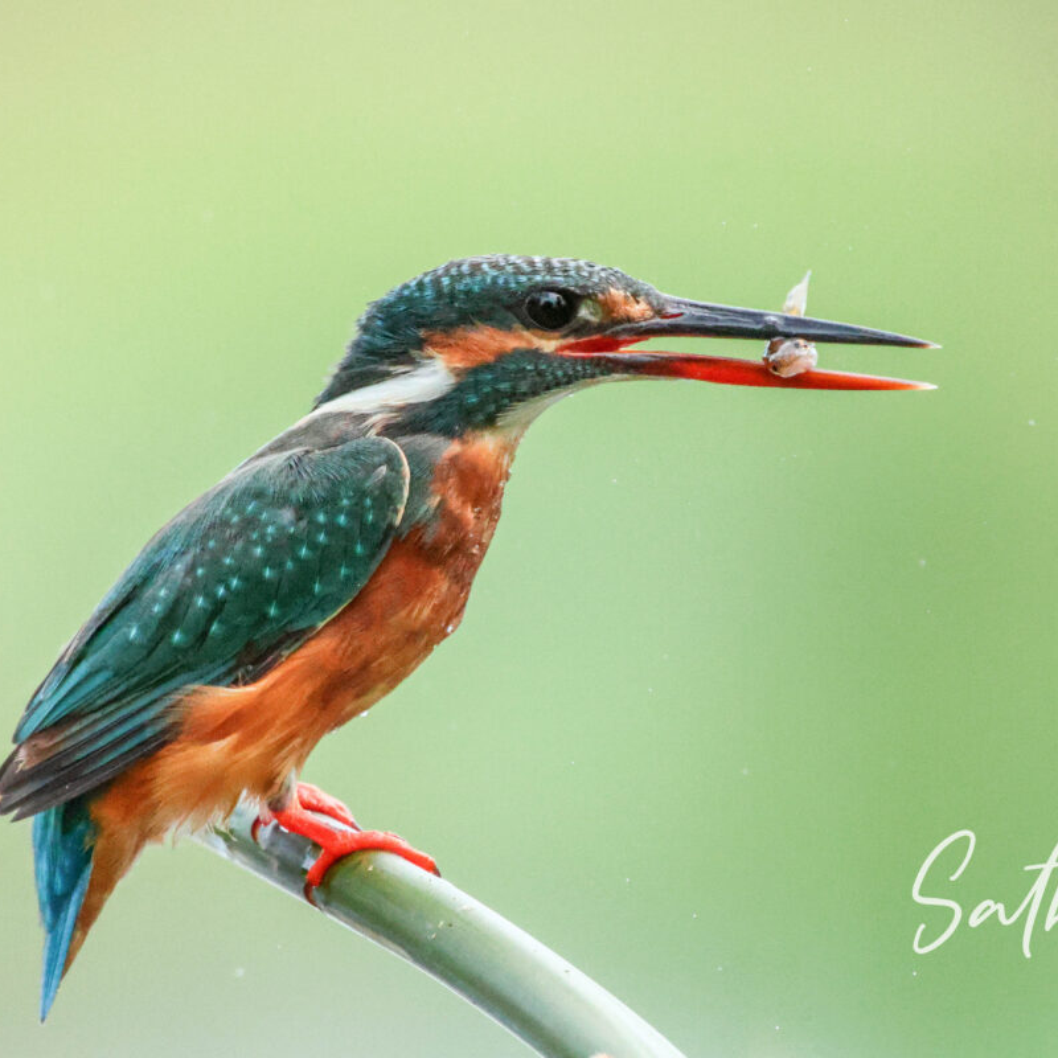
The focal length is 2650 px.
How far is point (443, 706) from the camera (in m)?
0.506
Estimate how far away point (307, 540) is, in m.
0.342
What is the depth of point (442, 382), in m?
0.343
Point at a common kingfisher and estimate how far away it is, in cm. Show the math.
Pixel: (327, 568)
Edge pixels: (39, 849), (631, 278)
Size in the image = √((631 − 39)² + (849 − 278)²) = 822 px
True size ≈ 10.7 cm
Depth = focal length × true size / size in the image = 2650 × 10.7 / 822 = 34.5 cm
